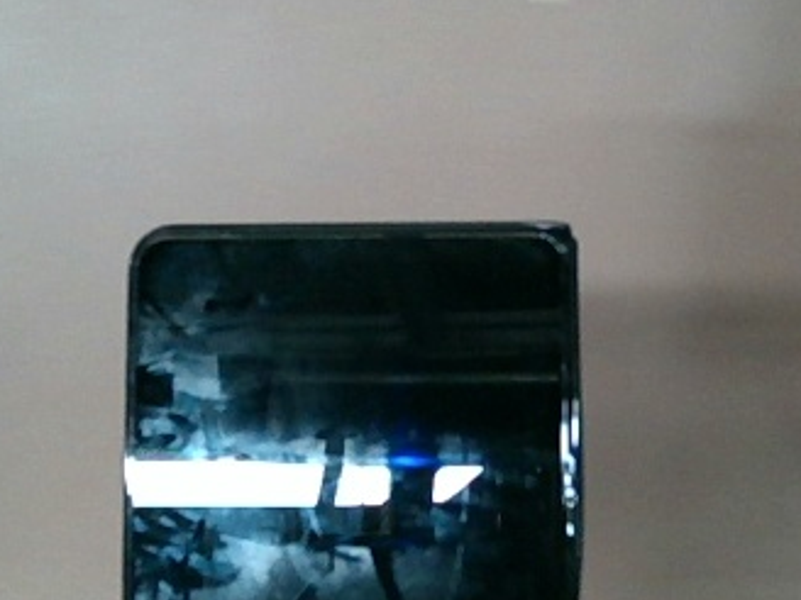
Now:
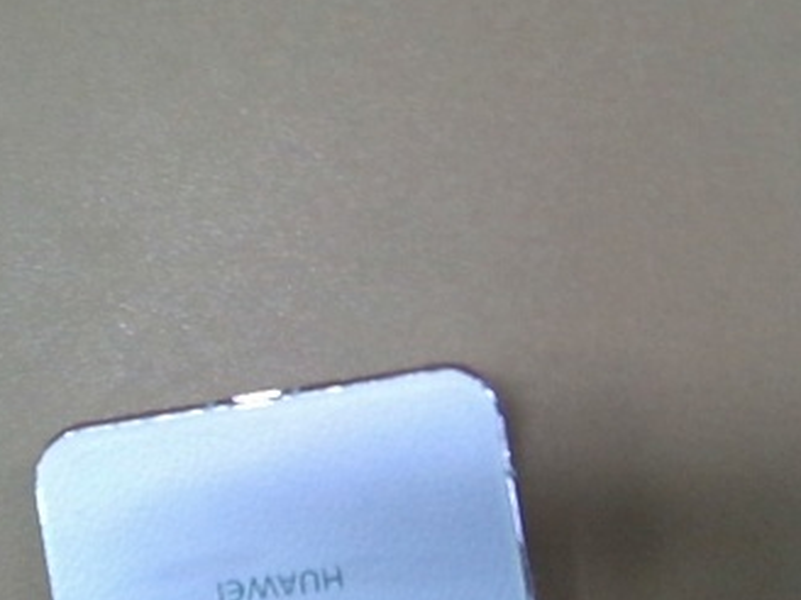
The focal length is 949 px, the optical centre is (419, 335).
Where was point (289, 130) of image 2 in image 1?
out of view
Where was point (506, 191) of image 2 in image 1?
out of view
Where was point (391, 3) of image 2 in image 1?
out of view
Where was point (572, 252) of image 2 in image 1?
out of view
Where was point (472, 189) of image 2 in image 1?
out of view
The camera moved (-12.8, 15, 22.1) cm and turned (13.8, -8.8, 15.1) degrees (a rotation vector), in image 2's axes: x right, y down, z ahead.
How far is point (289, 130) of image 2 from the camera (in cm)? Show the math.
Match in image 1: out of view, so can't triangulate
Depth by eye ≈ 16.6 cm
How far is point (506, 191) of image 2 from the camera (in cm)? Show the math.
Match in image 1: out of view, so can't triangulate
Depth by eye ≈ 16.4 cm
